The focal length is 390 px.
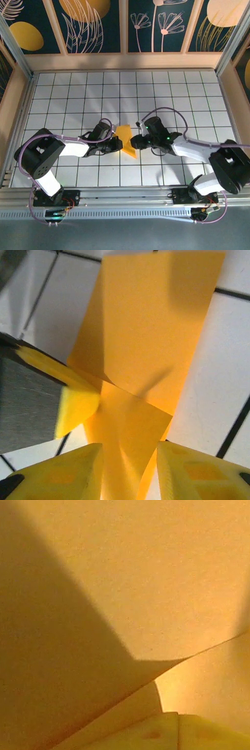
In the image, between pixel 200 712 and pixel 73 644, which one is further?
pixel 200 712

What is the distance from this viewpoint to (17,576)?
2.76 inches

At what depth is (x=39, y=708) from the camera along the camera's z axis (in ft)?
0.252

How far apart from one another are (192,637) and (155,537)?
2.7 centimetres

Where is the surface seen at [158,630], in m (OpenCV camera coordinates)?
(0.008, 0.001, 0.090)

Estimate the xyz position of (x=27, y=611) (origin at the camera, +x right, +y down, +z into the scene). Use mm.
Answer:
(-17, -2, 72)

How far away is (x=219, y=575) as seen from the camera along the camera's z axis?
0.098 m

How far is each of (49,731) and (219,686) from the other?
0.046 meters

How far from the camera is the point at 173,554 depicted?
0.290ft

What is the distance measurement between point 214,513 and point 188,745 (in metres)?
0.055

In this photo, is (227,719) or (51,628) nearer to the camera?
(51,628)

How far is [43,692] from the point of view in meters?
0.077

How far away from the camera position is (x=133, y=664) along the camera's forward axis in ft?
0.286

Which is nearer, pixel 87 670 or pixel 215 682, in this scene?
pixel 87 670

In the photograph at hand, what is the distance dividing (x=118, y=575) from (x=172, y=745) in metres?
0.035

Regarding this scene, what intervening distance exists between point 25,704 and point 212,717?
0.162 ft

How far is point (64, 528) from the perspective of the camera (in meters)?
0.073

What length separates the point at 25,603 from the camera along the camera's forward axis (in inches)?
2.83

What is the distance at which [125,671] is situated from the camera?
8.6 cm

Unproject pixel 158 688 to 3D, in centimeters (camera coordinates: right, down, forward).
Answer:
(0.8, 1.5, 9.1)

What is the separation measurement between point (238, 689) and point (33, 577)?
0.064 m
